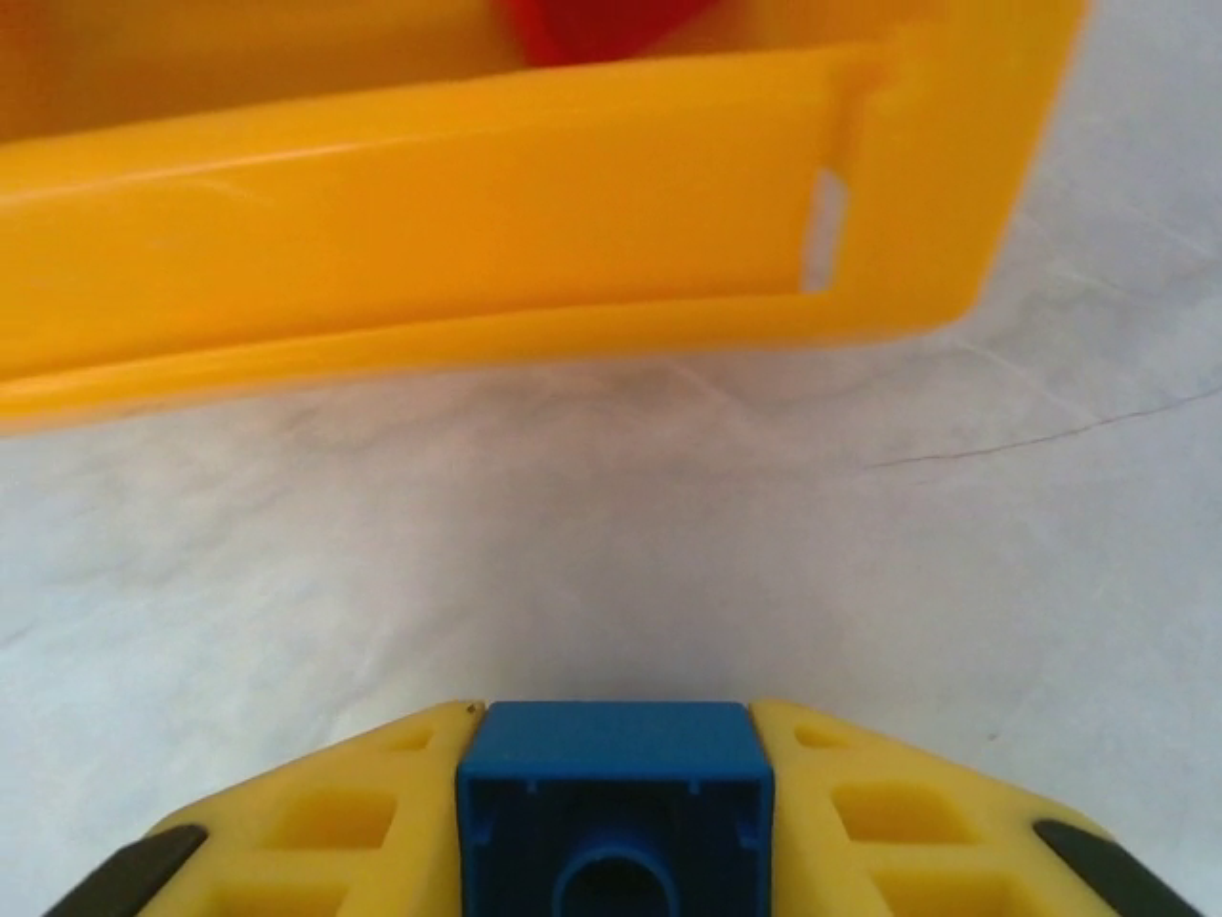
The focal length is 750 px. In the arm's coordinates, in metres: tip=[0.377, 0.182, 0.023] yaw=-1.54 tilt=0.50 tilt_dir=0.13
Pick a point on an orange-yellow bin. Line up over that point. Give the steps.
Orange-yellow bin: at (264, 191)
Spot straight below the gripper: (614, 744)
Error right in the image ≈ -0.027 m
Error up in the image ≈ 0.057 m
Image right, in the arm's axes = (cos(yaw), sin(yaw)) = (cos(-1.54), sin(-1.54)) = (0.031, -1.000)
Image up, in the arm's axes = (-sin(yaw), cos(yaw)) = (1.000, 0.031)
Move = error right × image right + error up × image up = -0.027 × (0.031, -1.000) + 0.057 × (1.000, 0.031) = (0.056, 0.029) m
New position = tip + move = (0.377, 0.182) + (0.056, 0.029) = (0.433, 0.211) m
Distance to move = √(0.056² + 0.029²) = 0.063 m
Already lined up (within 0.02 m)? 0.063 ≥ 0.02, so no
